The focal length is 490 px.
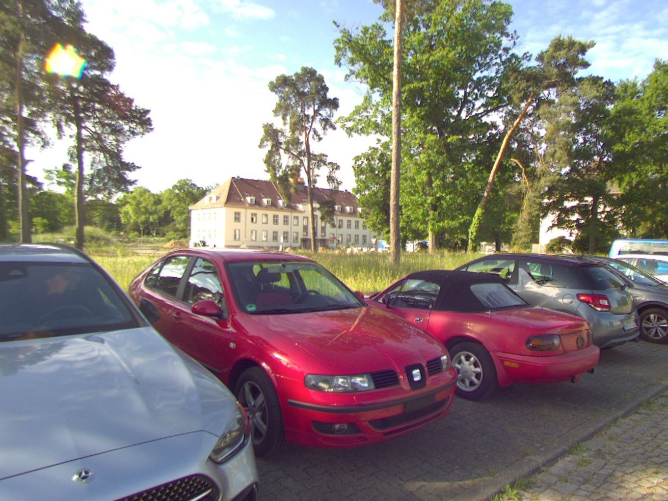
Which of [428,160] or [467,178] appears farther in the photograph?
[467,178]

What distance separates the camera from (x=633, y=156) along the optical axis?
178 ft

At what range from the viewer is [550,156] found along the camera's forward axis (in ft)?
142

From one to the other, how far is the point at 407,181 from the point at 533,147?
12106mm

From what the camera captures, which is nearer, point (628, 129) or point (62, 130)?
point (62, 130)

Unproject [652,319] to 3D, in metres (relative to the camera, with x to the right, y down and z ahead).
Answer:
(5.69, 1.18, 8.54)

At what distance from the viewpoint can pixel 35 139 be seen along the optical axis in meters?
43.3

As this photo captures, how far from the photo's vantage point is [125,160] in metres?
44.5

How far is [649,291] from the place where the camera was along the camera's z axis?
8.53 metres

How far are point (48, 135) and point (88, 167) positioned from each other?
4009 millimetres

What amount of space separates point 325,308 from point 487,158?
47639mm

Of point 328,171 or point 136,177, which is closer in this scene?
point 136,177

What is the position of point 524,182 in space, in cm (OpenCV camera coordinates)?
(1723, -593, 4358)

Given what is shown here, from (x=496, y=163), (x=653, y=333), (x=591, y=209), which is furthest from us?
(x=591, y=209)

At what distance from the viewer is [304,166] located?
2211 inches

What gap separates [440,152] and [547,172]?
398 inches

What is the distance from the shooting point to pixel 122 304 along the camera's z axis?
335 cm

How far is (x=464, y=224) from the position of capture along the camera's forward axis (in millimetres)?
48503

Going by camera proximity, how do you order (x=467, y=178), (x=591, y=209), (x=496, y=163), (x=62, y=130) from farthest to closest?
(x=591, y=209) → (x=467, y=178) → (x=496, y=163) → (x=62, y=130)

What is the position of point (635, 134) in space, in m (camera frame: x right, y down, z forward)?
(36.66, -13.60, 58.28)

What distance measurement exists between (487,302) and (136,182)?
44.5 meters

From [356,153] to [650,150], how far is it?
1565 inches

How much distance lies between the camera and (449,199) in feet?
149
